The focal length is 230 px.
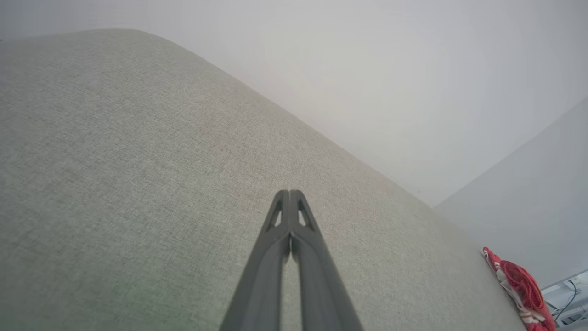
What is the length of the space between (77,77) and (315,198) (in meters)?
0.286

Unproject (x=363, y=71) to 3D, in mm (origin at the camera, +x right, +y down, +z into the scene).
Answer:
(185, -227, 589)

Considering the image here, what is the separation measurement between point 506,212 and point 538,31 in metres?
0.584

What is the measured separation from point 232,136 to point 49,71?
7.41 inches

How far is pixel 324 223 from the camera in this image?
25.6cm

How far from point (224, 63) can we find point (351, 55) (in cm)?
33.6

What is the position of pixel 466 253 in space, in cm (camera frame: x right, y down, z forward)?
(32.9, 18.0, 41.6)

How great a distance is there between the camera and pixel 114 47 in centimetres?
30.3

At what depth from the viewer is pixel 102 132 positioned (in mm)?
192

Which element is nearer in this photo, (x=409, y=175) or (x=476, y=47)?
(x=476, y=47)

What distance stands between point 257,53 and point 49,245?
1.876ft

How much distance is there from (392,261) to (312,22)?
1.748ft

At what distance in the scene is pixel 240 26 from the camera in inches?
22.14

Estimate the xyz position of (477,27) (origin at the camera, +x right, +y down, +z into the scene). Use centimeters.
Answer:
(41.6, -29.4, 48.8)

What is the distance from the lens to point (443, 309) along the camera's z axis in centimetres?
26.8

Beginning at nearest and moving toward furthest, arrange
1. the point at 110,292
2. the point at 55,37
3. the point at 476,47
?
the point at 110,292 → the point at 55,37 → the point at 476,47

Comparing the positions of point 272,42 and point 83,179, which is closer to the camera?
point 83,179

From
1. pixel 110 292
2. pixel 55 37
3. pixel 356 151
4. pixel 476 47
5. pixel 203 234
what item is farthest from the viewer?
pixel 356 151

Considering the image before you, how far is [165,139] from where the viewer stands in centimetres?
22.2

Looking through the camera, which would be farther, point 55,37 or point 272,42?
point 272,42

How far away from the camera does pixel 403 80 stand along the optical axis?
58.7 cm

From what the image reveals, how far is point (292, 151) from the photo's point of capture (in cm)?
32.8

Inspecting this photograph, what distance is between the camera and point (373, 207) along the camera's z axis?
33.8 centimetres
